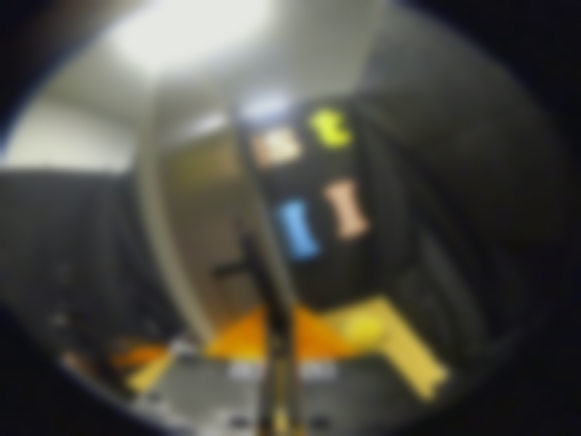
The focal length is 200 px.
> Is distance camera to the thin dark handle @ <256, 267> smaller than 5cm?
no
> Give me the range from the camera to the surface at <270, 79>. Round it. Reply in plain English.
The camera is separated from the surface at <270, 79> by 99cm.
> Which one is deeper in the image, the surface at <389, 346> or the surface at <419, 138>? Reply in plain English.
Comparing how far the surface at <419, 138> and the surface at <389, 346> are from the camera, the farther is the surface at <419, 138>.
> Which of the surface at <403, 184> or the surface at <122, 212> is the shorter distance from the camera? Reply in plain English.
For the surface at <403, 184> versus the surface at <122, 212>, closer to the camera is the surface at <403, 184>.
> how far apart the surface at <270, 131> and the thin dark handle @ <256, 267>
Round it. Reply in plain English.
Going straight from the surface at <270, 131> to the thin dark handle @ <256, 267> covers 93cm.
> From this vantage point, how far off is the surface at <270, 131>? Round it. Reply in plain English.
The depth at the surface at <270, 131> is 88cm.
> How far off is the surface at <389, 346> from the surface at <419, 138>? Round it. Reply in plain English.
The surface at <389, 346> lies at a distance from the surface at <419, 138> of about 77cm.
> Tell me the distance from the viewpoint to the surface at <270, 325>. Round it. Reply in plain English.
Measured from the camera, the surface at <270, 325> is 10cm away.
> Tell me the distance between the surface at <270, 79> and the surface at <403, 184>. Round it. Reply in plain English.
As the crow flies, the surface at <270, 79> to the surface at <403, 184> is 110cm.
